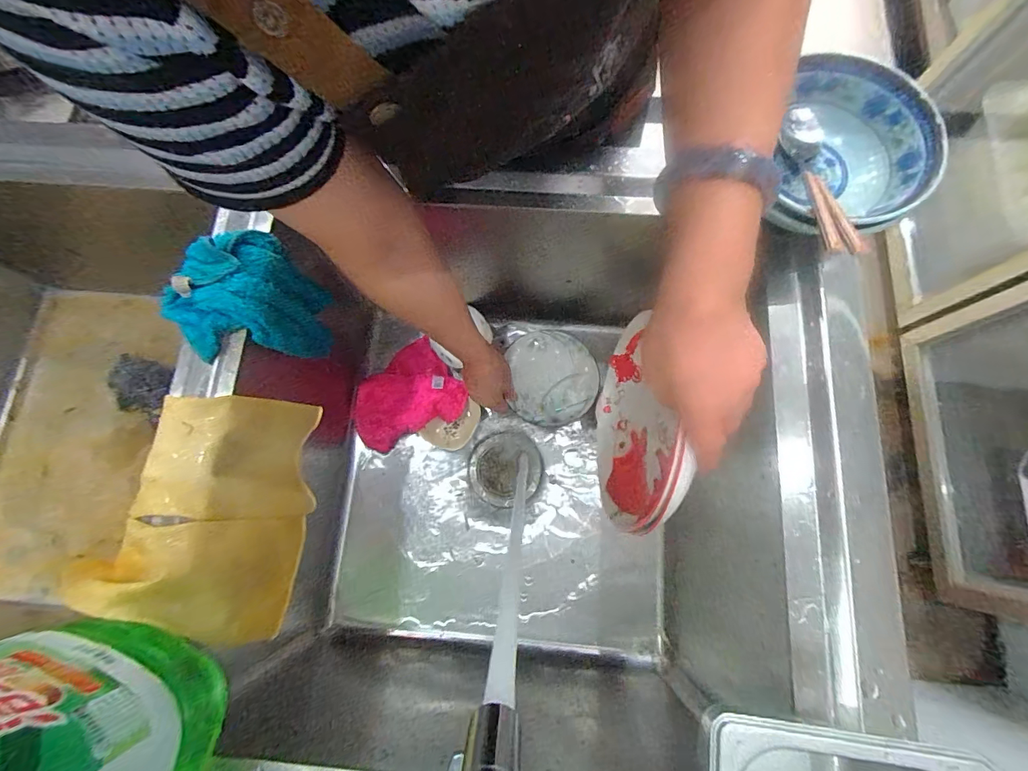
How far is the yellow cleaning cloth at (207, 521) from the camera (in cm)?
40.7
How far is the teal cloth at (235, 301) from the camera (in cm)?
46.8
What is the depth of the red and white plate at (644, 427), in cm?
41.0
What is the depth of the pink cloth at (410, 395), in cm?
66.3
